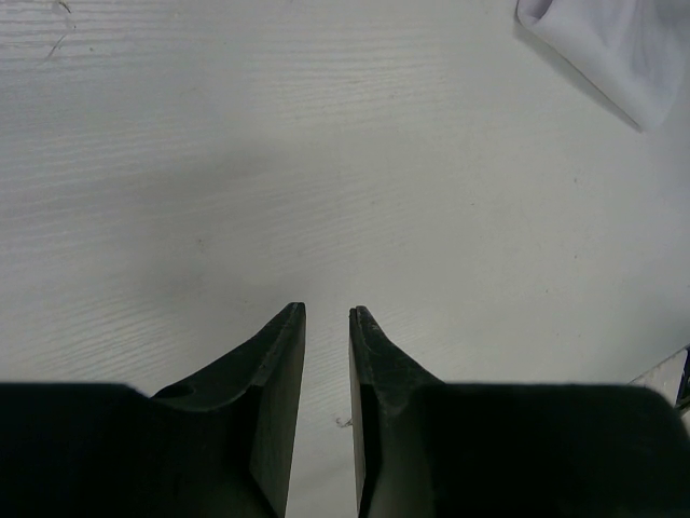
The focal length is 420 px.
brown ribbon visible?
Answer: no
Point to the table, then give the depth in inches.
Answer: (216, 162), 7.8 inches
